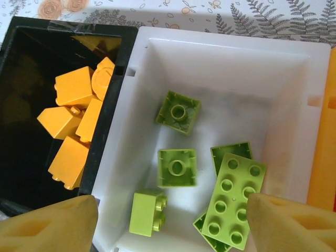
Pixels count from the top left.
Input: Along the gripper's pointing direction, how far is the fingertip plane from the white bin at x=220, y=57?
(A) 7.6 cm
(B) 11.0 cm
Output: (A)
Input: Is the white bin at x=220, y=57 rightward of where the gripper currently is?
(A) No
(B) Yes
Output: (B)
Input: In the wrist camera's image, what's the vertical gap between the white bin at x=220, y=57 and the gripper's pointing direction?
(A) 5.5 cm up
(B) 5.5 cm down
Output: (A)
